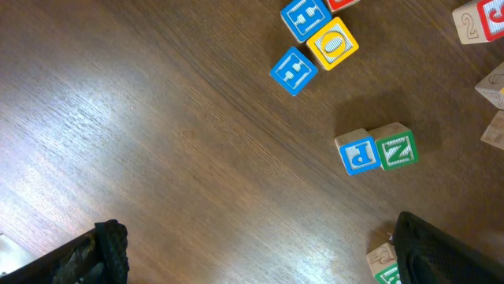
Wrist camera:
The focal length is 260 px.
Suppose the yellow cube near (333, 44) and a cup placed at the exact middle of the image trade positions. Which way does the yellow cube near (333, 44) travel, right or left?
left
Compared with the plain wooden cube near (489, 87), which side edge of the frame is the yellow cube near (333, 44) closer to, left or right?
left
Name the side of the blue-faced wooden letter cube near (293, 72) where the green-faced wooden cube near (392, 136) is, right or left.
right
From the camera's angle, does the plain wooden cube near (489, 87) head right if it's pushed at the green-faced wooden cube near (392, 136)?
no
